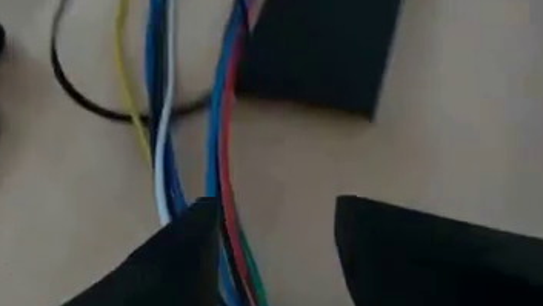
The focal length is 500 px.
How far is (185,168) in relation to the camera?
0.570 ft

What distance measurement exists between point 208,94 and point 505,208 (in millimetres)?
105

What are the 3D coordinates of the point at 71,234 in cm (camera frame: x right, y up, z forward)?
(-7.0, -2.8, 17.0)

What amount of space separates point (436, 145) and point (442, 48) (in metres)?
0.038

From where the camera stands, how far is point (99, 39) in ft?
0.681

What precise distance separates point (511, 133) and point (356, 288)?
0.091 m

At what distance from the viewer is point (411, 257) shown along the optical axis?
78mm

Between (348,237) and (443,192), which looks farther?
(443,192)

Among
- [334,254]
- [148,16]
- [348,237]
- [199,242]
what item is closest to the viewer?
[199,242]

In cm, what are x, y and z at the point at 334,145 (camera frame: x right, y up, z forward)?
(2.1, 0.3, 16.9)

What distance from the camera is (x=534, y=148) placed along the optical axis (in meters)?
0.156

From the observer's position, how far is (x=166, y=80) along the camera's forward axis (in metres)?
0.191

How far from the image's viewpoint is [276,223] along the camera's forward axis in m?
0.160

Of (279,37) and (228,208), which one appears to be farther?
(279,37)

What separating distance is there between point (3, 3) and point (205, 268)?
0.211m

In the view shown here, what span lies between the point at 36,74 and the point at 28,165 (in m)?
0.044

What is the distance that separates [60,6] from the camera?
22.1 centimetres

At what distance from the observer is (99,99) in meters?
0.194

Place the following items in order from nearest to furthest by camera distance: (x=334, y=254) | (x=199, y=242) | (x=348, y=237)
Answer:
(x=199, y=242), (x=348, y=237), (x=334, y=254)

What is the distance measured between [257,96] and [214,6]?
0.167 feet

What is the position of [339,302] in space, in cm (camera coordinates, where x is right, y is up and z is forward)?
(1.9, -4.3, 14.7)

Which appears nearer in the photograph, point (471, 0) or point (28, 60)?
point (471, 0)

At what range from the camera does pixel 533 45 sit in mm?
173
